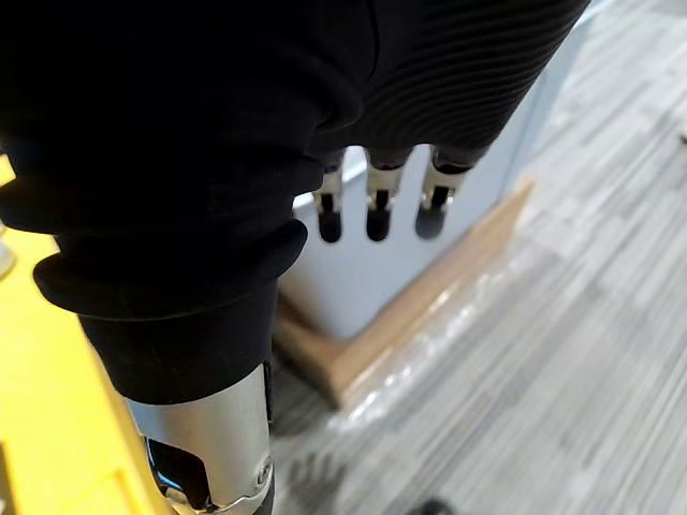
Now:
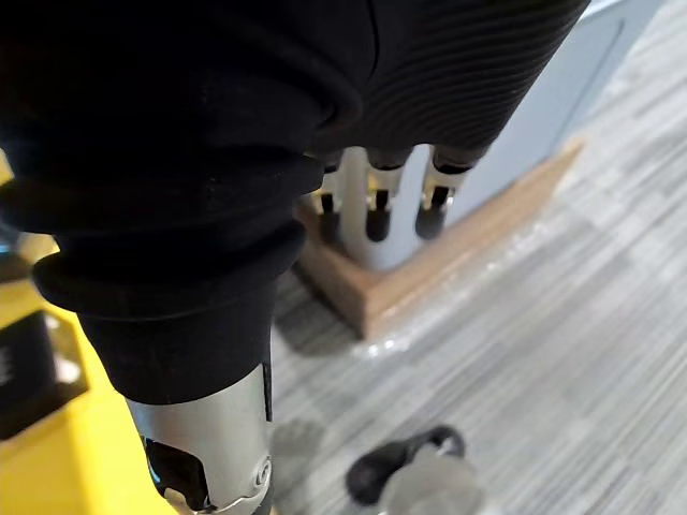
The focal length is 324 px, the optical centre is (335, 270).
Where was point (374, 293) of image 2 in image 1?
[341, 362]
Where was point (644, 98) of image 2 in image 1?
[589, 126]
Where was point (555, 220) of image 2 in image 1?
[521, 255]
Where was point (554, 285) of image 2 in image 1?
[531, 324]
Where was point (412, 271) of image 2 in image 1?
[380, 332]
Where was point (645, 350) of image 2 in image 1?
[635, 383]
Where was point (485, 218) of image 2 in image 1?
[448, 266]
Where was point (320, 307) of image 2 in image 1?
[291, 376]
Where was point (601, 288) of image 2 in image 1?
[579, 320]
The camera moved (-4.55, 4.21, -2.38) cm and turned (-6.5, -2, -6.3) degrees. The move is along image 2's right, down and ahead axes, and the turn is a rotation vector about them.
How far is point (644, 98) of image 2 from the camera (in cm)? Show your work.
Same point in image 1: (589, 126)
Lens distortion: small
Without the rotation = (589, 126) rotated by (6.5, 2, 6.3) degrees = (641, 107)
Parallax in y = 107 − 98 = 9 px, too small to triangulate
Estimated depth ≈ 83.8 cm
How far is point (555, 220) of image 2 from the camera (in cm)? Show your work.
Same point in image 1: (521, 255)
Lens distortion: small
Without the rotation = (521, 255) rotated by (6.5, 2, 6.3) degrees = (541, 239)
Parallax in y = 239 − 220 = 19 px
Pixels from centre = 239 − 270 = -31 px
Depth = (focal length × move down − pixels from centre × move ahead) ÷ parallax = (324 × 4.21 − (-31) × (-2.38)) ÷ 19 = (1364.04 − 73.78) ÷ 19 = 1290.26 ÷ 19 = 67.9 cm
